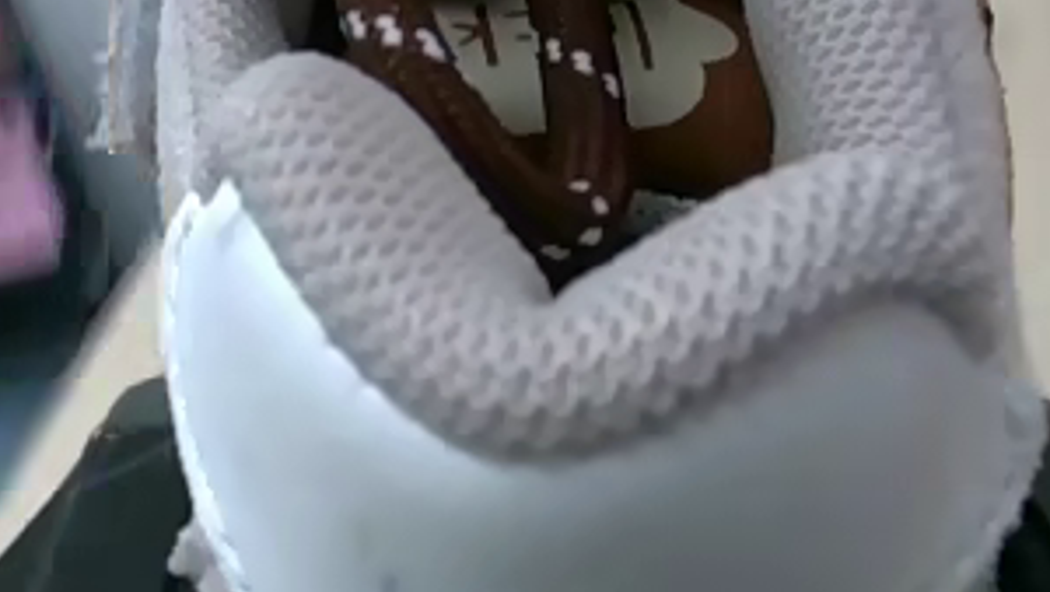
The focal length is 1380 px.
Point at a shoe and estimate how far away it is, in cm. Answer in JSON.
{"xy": [551, 50], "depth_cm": 6.8}
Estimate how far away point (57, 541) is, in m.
0.069
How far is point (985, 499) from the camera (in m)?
0.063
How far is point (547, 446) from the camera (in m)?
0.054
